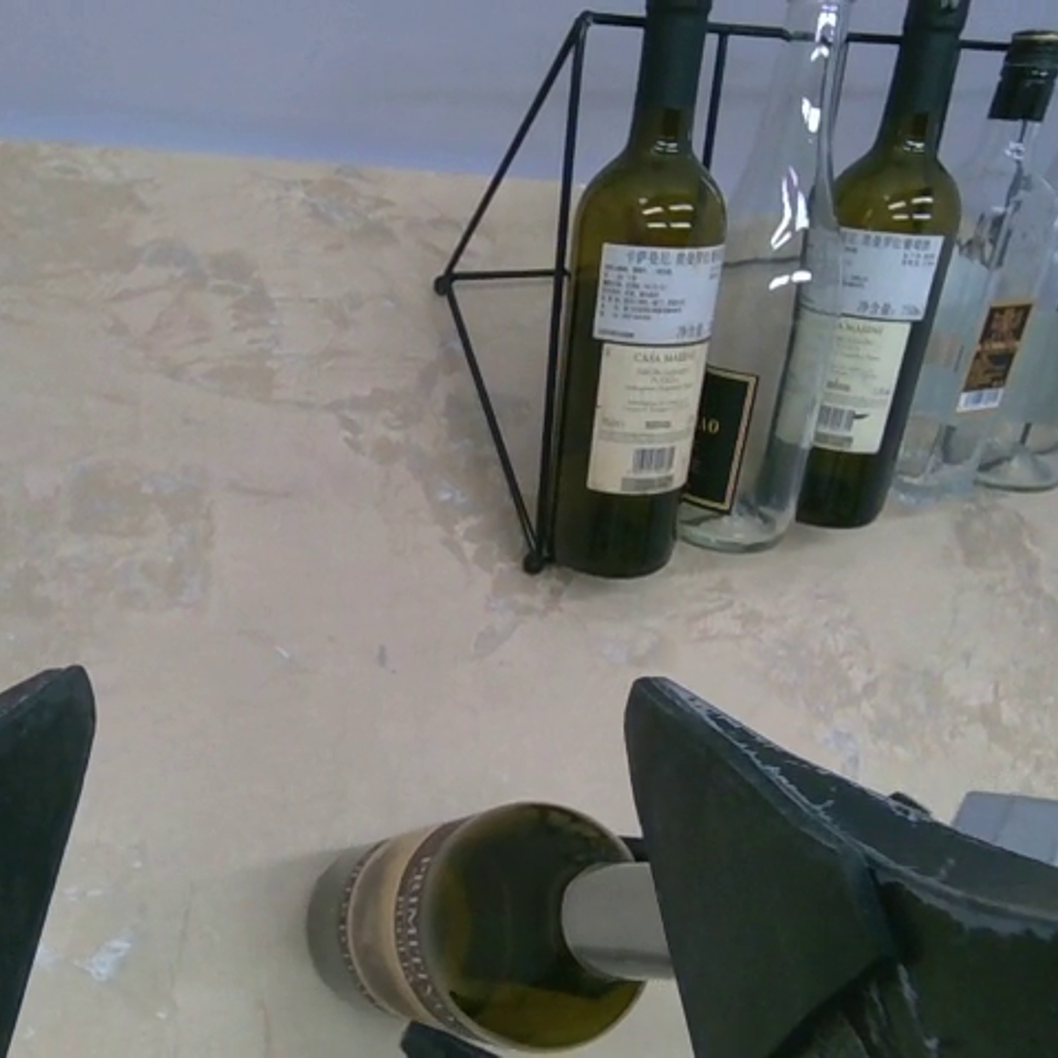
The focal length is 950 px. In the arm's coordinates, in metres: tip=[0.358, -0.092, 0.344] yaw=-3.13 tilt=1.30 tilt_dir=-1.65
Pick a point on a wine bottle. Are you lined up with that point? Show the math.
Wine bottle: at (765, 364)
Going straight down, the gripper lands at: (161, 882)
Offset right in the image ~ 0.273 m
Offset up in the image ~ 0.255 m
Image right, in the arm's axes = (cos(yaw), sin(yaw)) = (cos(-3.13), sin(-3.13)) = (-1.000, -0.012)
Image up, in the arm's axes = (-sin(yaw), cos(yaw)) = (0.012, -1.000)
Move = offset right * image right + offset up * image up = 0.273 * (-1.000, -0.012) + 0.255 * (0.012, -1.000) = (-0.270, -0.258) m
Goal = tip + move = (0.358, -0.092) + (-0.270, -0.258) = (0.088, -0.350) m
Length of the move = sqrt((-0.270)**2 + (-0.258)**2) = 0.373 m
Lined up (within 0.02 m)? 0.373 >= 0.02, so no
